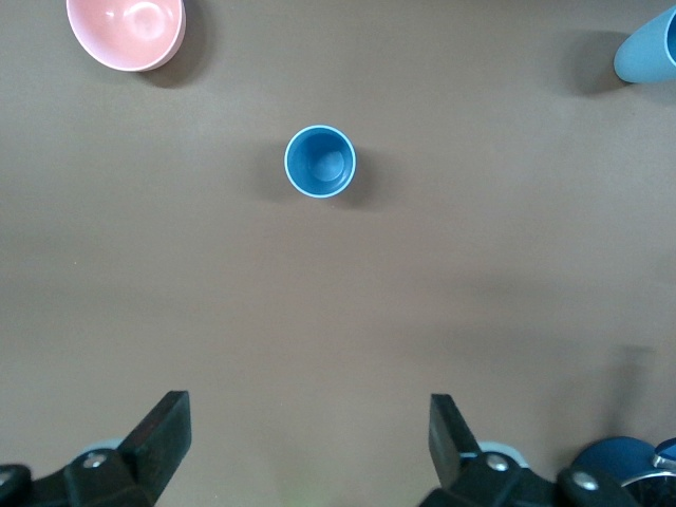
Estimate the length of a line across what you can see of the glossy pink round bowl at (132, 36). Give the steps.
Real span ≈ 12.5 cm
Edges: (76, 35), (183, 35)
Apparent span = 183 − 76 = 107 px
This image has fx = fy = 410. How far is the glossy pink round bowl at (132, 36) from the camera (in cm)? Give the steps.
Depth = focal length × real span / apparent span = 410 × 12.5 / 107 = 47.9 cm
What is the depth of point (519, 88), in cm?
52.3
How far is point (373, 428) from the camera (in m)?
0.63
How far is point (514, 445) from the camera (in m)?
0.63
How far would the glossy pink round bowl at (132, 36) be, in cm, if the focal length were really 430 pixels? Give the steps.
Depth = focal length × real span / apparent span = 430 × 12.5 / 107 = 50.2 cm
